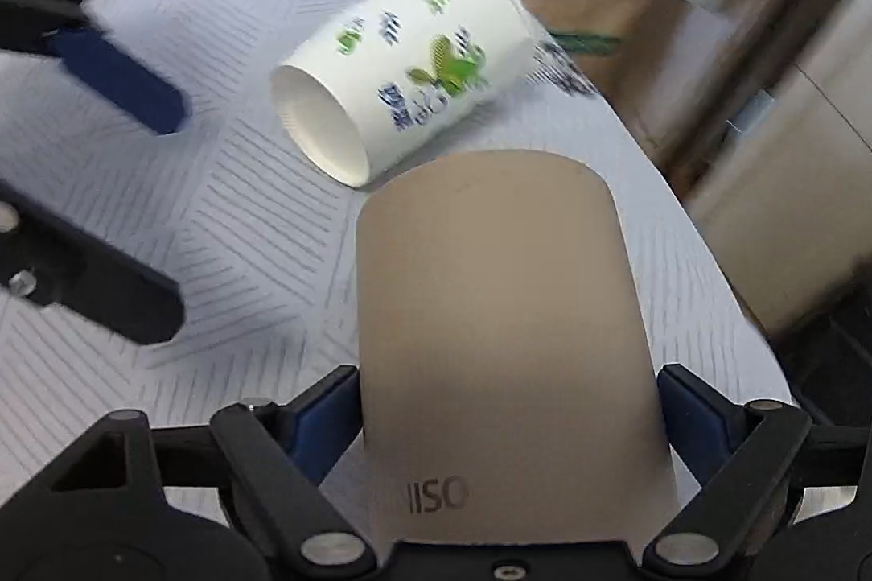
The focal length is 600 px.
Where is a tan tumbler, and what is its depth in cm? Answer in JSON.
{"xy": [511, 408], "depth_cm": 11.1}
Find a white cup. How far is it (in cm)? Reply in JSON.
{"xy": [440, 34], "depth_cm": 20.0}
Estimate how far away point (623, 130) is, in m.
0.281
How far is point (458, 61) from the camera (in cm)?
20.4
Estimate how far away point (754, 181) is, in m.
0.903
